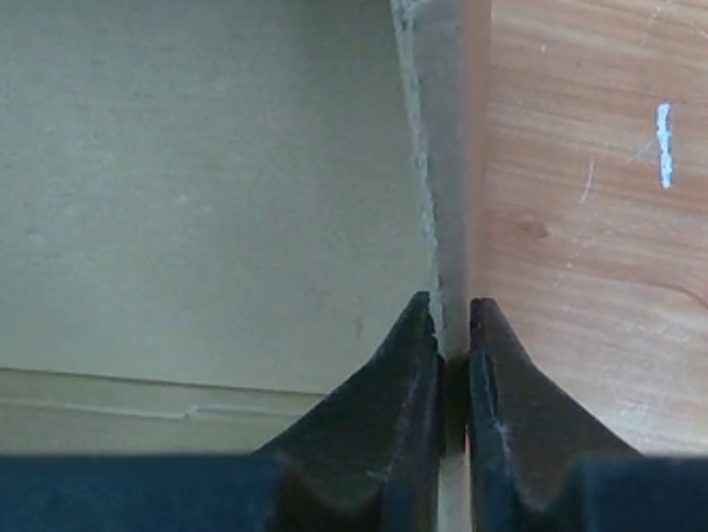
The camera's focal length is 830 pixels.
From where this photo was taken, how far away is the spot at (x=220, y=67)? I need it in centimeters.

17.8 centimeters

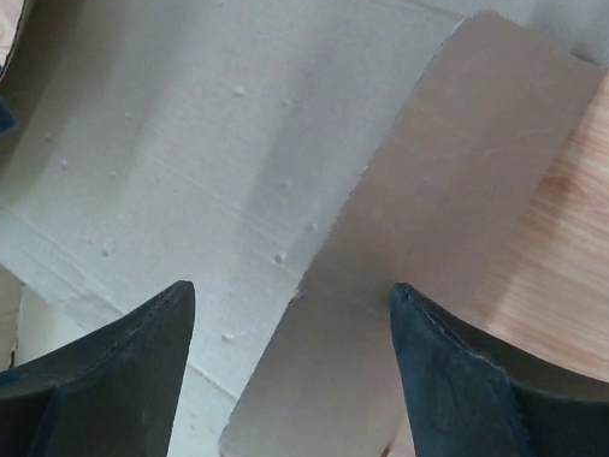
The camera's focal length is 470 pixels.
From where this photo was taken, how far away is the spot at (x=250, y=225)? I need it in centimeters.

19.7 centimeters

